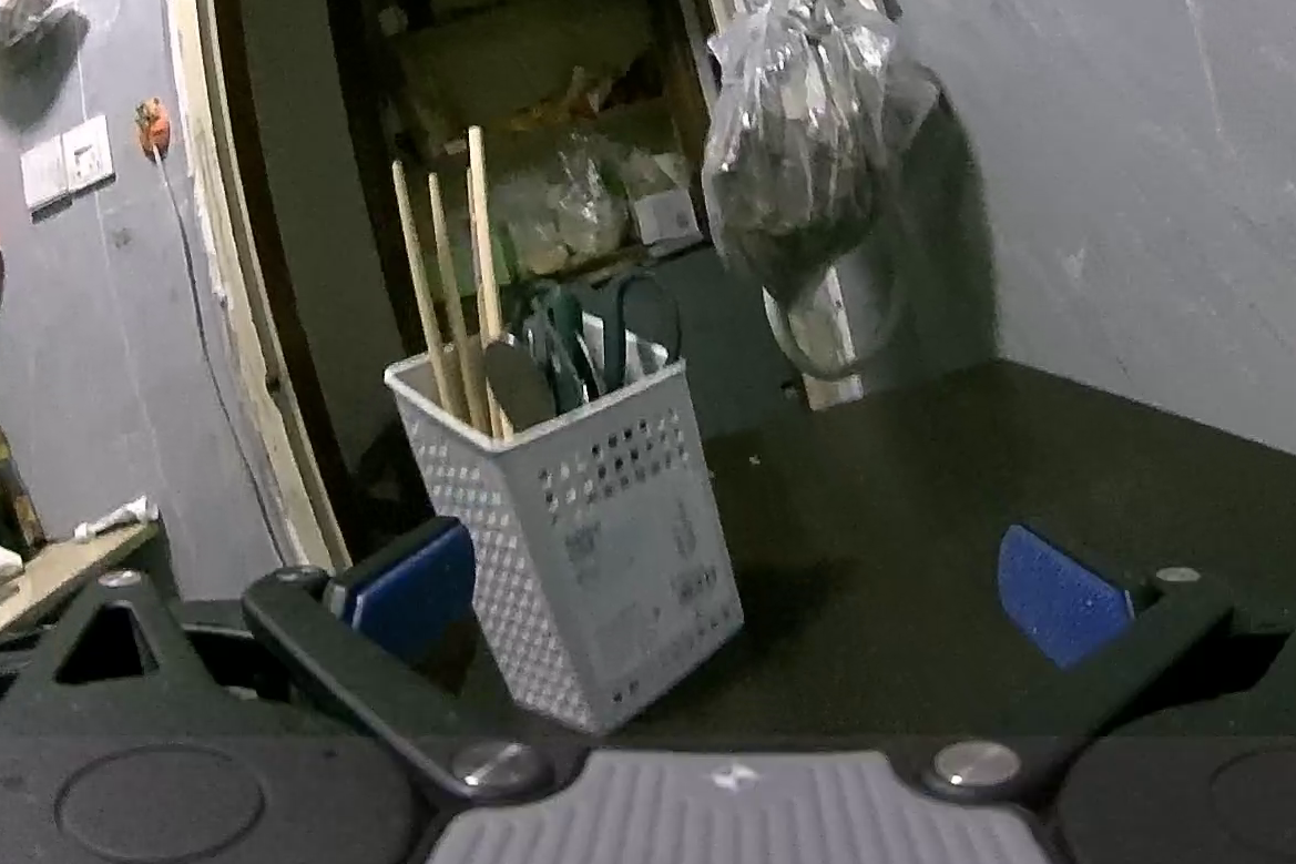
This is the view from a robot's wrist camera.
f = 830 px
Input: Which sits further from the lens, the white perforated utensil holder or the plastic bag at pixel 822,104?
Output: plastic bag
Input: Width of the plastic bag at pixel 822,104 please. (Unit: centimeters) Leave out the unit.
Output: 23.4
